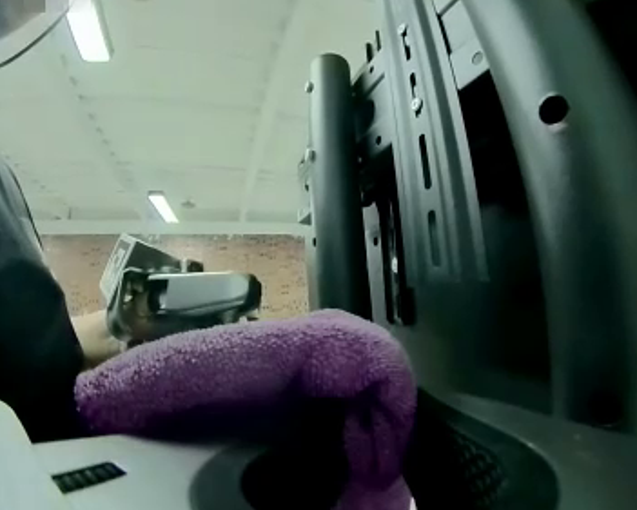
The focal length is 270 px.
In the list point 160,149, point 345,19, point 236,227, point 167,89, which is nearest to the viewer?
point 345,19

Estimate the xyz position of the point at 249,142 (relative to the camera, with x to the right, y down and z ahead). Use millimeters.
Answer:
(-722, -1119, 2684)

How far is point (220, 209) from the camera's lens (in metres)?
4.27

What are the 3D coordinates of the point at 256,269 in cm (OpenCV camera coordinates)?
(-103.7, 24.2, 466.1)

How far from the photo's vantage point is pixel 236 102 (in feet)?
6.92

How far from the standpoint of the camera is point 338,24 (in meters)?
1.40

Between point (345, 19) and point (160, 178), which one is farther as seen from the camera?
point (160, 178)

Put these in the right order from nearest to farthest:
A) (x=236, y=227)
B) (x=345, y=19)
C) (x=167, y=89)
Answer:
(x=345, y=19), (x=167, y=89), (x=236, y=227)

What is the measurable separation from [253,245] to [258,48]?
3386 mm

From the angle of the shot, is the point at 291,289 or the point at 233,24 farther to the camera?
the point at 291,289

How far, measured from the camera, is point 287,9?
51.35 inches

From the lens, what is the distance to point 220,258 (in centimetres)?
441.3

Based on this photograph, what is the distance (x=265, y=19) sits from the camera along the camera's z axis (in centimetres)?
136.5

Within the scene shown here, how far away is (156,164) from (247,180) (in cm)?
109.1

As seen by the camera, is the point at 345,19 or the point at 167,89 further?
the point at 167,89

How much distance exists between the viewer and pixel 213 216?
4313 mm

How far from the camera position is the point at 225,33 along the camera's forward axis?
144.8 centimetres

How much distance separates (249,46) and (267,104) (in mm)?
600

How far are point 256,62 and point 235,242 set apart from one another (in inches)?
125.41

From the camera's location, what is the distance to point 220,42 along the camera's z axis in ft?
4.97

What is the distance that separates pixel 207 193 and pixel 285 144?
59.58 inches

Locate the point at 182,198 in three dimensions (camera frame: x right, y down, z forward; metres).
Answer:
(-1.920, -0.766, 3.753)

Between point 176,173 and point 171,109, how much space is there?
1.11m
